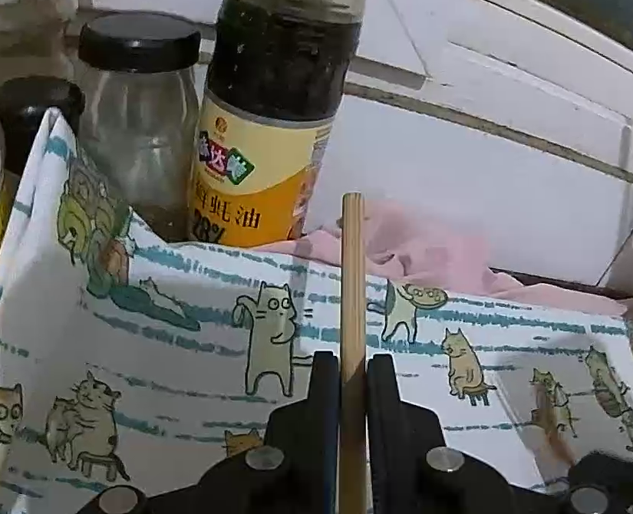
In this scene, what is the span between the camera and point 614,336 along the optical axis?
276 millimetres

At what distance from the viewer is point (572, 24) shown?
272mm

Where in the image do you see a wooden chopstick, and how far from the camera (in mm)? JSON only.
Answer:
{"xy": [354, 286], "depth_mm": 140}

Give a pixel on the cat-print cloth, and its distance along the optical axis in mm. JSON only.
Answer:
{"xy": [195, 347], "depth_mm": 188}

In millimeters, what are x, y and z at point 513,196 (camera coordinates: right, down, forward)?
(123, -37, 275)

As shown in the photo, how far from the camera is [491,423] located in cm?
21.0

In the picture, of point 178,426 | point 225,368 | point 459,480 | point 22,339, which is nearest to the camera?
point 459,480

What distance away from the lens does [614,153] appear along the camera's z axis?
0.269 m

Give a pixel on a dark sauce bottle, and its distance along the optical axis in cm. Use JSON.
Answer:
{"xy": [288, 57], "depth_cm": 16.3}

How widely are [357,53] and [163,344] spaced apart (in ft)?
0.546

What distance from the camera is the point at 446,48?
0.238 meters

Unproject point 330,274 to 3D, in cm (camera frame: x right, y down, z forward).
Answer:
(0.6, 0.8, 22.2)

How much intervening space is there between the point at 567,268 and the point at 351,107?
0.205m

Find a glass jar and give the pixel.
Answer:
(137, 118)

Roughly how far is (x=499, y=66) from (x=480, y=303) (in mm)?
140

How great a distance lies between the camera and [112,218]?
16.7 cm

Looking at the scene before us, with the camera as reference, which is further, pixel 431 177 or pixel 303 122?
pixel 431 177

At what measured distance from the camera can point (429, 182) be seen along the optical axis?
267mm

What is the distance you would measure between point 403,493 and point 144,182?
0.171 m

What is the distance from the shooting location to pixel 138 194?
201 millimetres

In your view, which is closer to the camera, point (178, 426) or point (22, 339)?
point (22, 339)
